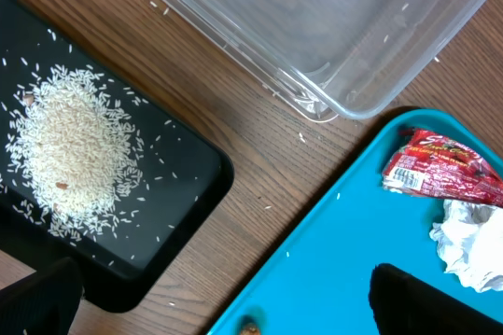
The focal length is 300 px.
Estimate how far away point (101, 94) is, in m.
0.269
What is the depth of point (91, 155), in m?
0.281
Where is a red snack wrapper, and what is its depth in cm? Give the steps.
Location: (436, 168)
Edges: (452, 197), (461, 144)
Apparent span = √((461 − 452)² + (197 − 144)²) = 54 px
Actual span ≈ 4.9 cm
Depth = focal length × actual span ÷ apparent span = 300 × 4.9 ÷ 54 = 27.2 cm
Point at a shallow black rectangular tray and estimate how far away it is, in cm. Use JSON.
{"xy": [6, 34], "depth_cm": 25.6}
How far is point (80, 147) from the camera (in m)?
0.279
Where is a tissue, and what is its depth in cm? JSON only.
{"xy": [478, 236], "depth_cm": 27.7}
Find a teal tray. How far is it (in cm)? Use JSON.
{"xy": [363, 229], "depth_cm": 31.0}
